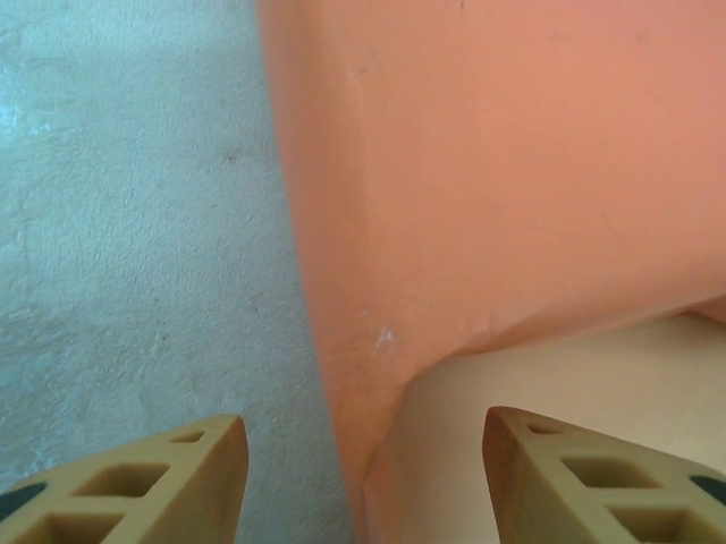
> What's the camera's distance to the spot at pixel (313, 506)?
11.3 cm
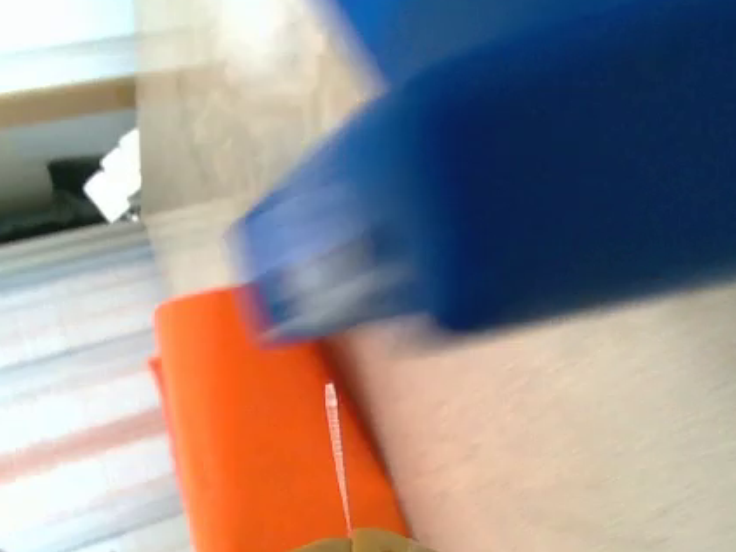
> What's the camera's distance to the spot at pixel (60, 171)?
352.4 cm
